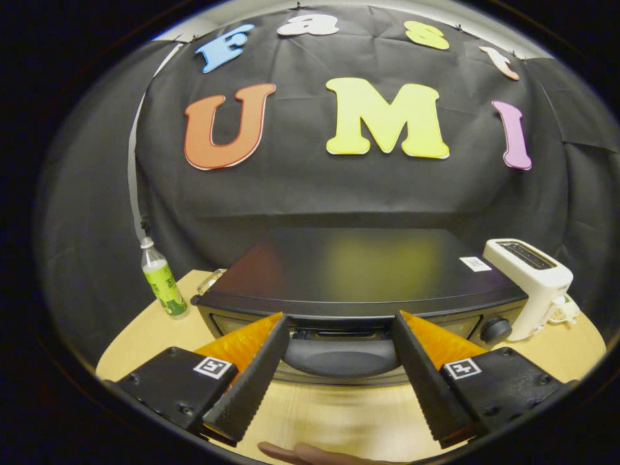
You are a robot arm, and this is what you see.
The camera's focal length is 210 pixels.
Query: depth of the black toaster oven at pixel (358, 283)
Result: 18.2 cm.
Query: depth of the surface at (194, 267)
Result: 62.4 cm.
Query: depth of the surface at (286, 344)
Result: 12.6 cm.
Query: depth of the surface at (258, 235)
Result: 55.2 cm.
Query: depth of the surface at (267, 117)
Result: 48.7 cm.
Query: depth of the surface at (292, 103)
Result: 47.6 cm.
